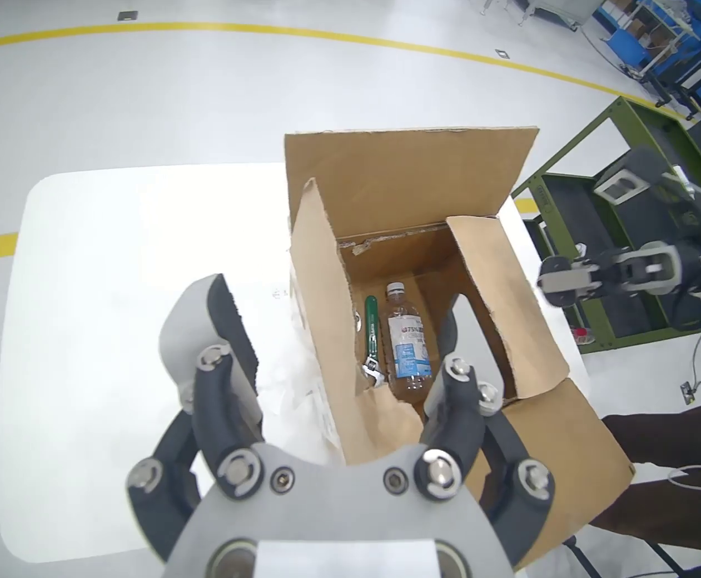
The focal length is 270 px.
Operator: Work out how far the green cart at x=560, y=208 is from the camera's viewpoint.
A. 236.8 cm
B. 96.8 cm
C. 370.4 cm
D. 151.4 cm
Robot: B
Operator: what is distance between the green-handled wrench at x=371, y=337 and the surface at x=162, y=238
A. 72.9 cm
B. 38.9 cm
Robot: B
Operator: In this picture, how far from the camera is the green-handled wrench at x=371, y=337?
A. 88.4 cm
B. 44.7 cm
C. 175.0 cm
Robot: B
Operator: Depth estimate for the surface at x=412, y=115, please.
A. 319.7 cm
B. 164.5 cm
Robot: B
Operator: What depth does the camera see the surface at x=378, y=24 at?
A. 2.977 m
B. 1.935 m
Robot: B
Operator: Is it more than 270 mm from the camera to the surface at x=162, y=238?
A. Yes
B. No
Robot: A
